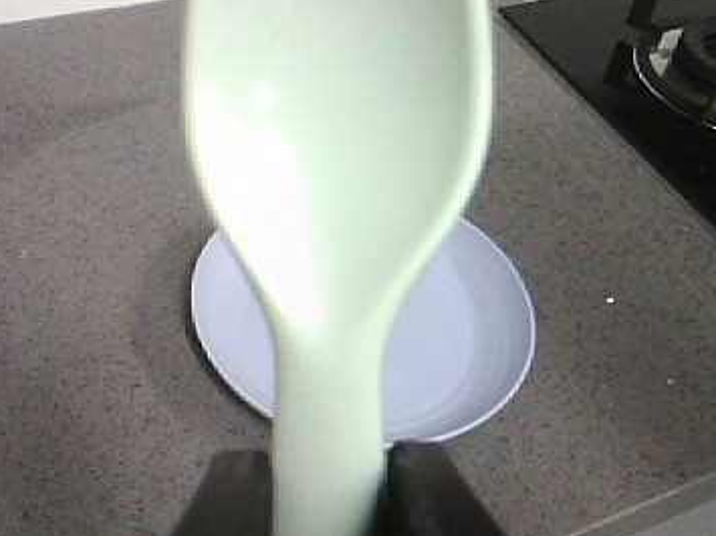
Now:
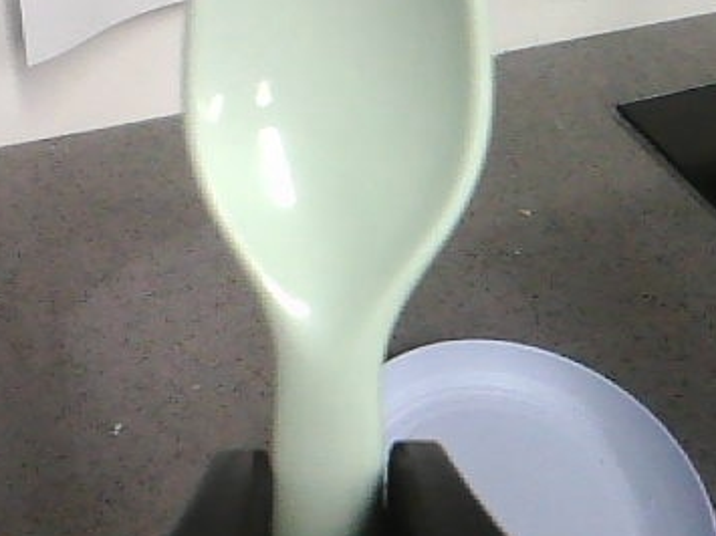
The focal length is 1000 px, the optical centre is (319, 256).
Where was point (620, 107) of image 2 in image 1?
[501, 9]
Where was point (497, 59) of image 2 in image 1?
out of view
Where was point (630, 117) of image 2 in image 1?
[510, 18]
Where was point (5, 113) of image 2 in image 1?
out of view
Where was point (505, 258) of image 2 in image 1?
hidden
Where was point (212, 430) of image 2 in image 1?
[108, 256]
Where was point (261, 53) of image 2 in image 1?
moved
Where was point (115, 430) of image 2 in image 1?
[22, 255]
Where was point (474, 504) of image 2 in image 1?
on the gripper
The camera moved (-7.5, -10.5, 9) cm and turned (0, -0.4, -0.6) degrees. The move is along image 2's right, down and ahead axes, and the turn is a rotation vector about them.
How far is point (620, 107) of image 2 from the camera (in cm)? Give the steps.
In image 1: (501, 9)
Lens distortion: small
Corrected for the turn = (501, 9) rotated by (0, 0.4, 0.6) degrees = (511, 11)
Disparity in x = 511 - 620 = -109 px
Pixels from centre = 511 - 319 = 192 px
Depth = (focal length * move right - pixels from centre * move ahead) / disparity = (1000 * (-7.5) - 192 * 9) / (-109) = (-7500 - 1728) / (-109) = -9228 / (-109) = 84.7 cm
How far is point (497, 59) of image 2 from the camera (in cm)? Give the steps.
In image 1: out of view, so can't triangulate
Estimated depth ≈ 89.1 cm
